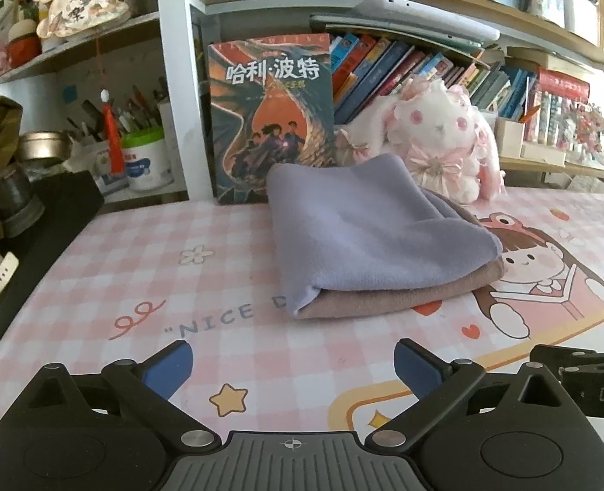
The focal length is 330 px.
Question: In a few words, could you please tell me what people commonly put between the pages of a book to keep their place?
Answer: A bookmark

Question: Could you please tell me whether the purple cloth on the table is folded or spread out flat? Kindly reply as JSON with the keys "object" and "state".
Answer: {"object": "purple cloth", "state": "folded"}

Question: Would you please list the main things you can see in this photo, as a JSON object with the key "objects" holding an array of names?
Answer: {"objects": ["purple cloth", "brown cloth", "books", "white and pink plush toy", "pink checked tablecloth", "shelves", "red tassel", "white container with a green rim", "gripper"]}

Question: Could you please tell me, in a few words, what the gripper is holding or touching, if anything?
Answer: Nothing; the gripper is empty.

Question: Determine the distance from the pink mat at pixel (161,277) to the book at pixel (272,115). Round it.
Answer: About 0.24 meters

